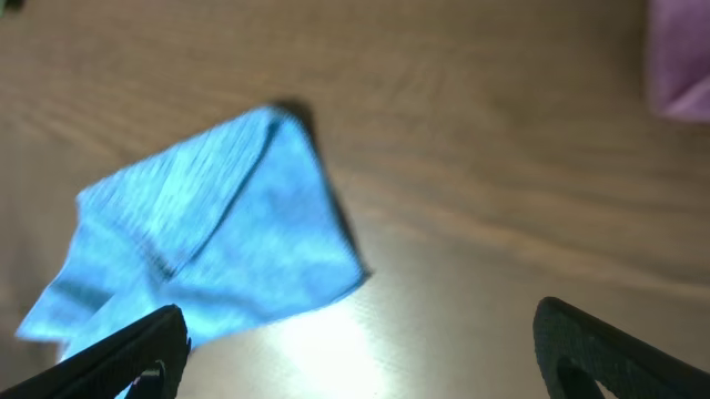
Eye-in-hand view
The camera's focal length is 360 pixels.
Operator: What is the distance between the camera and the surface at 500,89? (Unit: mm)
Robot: 211 mm
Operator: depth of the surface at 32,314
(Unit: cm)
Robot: 31.2 cm
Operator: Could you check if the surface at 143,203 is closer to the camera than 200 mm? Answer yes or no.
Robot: no
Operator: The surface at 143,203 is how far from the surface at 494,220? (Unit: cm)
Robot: 26.2 cm
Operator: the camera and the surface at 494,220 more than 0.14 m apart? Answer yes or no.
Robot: yes
